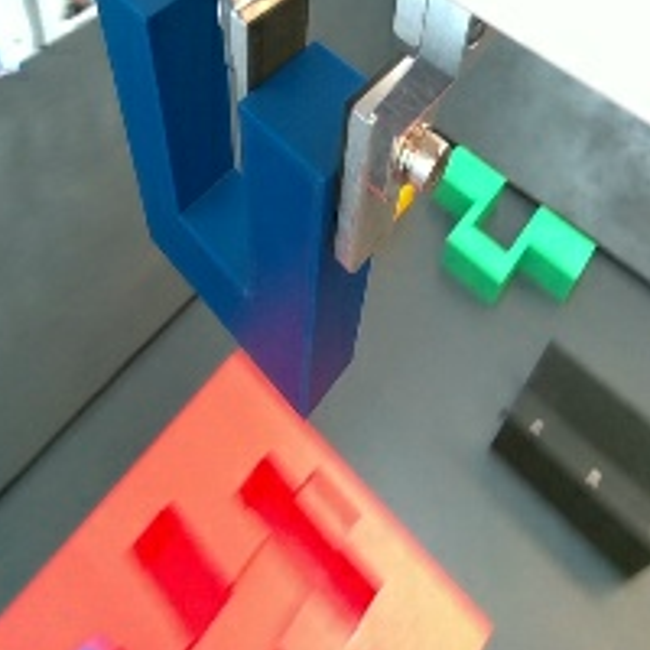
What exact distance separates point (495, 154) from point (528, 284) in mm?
135

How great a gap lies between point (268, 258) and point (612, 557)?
0.370m

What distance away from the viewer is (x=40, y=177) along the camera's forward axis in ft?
1.296

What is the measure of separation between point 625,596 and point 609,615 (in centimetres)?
1.9

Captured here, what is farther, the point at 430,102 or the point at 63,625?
the point at 63,625

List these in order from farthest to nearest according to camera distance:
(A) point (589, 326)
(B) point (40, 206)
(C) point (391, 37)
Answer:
(C) point (391, 37) > (A) point (589, 326) > (B) point (40, 206)

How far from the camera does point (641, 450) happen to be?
437 mm

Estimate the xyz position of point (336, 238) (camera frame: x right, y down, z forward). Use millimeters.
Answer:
(3, -18, 145)

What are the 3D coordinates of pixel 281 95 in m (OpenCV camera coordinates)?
(-0.012, -0.048, 0.139)

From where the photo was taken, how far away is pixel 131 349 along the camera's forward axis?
1.479ft

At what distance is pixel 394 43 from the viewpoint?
64.2 centimetres

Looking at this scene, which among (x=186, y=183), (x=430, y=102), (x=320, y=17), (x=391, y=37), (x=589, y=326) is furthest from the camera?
(x=391, y=37)

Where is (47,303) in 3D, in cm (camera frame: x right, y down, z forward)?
(-23.1, -1.3, 40.3)

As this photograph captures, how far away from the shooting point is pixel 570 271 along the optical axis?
509 millimetres

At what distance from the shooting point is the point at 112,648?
0.308 m

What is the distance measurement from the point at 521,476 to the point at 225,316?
1.033 feet

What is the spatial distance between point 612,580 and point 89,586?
382 mm

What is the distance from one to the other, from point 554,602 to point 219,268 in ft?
1.112

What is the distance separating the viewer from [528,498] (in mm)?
435

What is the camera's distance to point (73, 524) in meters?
0.389

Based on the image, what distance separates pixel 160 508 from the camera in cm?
34.7

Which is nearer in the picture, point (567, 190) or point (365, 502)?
point (365, 502)

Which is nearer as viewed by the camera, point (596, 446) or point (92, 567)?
point (92, 567)
